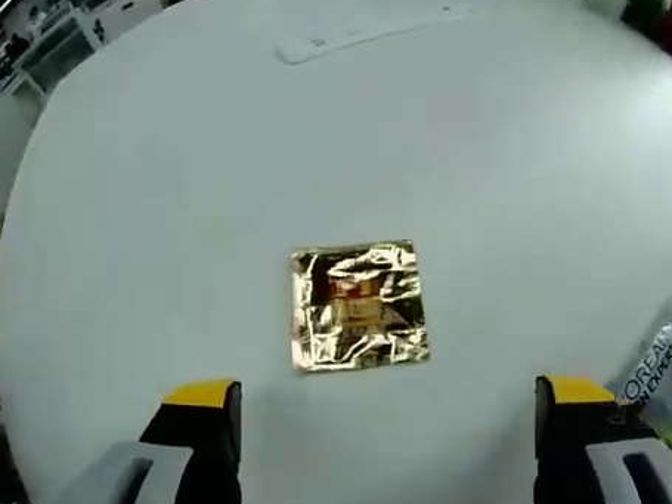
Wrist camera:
- what's the gap in depth from the spot at (590,274) to the table at (526,166)
No need to be exact. Spell it out.
- four centimetres
- Not the pixel distance, the real one: how far is the spot at (175,376) from the table at (526,166)? No need to be exact. Spell it out.
- twenty-five centimetres
- How much farther away does the long white strip at (350,33) sit than the spot at (476,356)? No need to be exact. Spell it out.
- fifteen centimetres
- Tell me the distance from the camera to the gold packet at (359,306). No need to be exact. Spell it out.
- fifteen centimetres
- Work out how far the long white strip at (350,33) is from the spot at (604,399). No need to be exact. Spell it out.
- thirty-six centimetres
